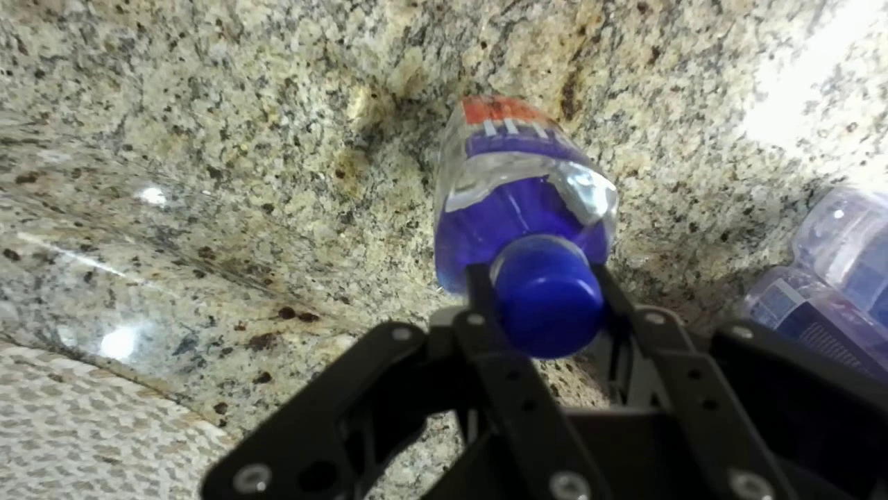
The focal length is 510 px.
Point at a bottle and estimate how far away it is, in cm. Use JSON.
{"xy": [525, 196], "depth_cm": 17.4}
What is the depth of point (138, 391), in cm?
27.4
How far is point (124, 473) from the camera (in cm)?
30.4
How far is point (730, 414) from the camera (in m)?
0.09
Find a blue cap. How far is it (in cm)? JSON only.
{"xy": [547, 287], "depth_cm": 13.7}
